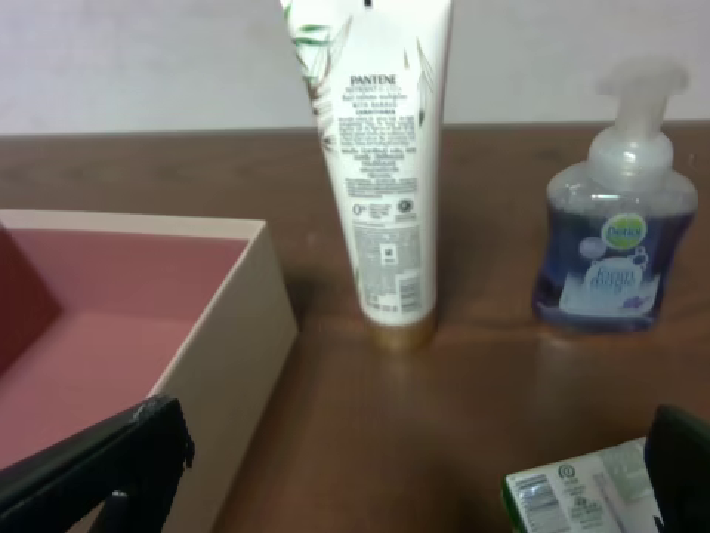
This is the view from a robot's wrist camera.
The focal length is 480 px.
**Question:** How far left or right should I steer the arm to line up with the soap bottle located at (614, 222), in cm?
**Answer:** About 11 cm right.

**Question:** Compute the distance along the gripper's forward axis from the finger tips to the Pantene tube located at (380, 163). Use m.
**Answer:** It's 0.16 m.

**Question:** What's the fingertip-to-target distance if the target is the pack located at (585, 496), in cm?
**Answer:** 15 cm.

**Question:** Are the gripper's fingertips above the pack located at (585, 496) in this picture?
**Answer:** Yes.

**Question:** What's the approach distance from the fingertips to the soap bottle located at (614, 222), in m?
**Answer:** Approx. 0.17 m.

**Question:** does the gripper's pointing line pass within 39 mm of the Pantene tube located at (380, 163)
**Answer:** Yes.

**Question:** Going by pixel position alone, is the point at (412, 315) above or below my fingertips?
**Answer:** In the photo, the point at (412, 315) is above the fingertips.

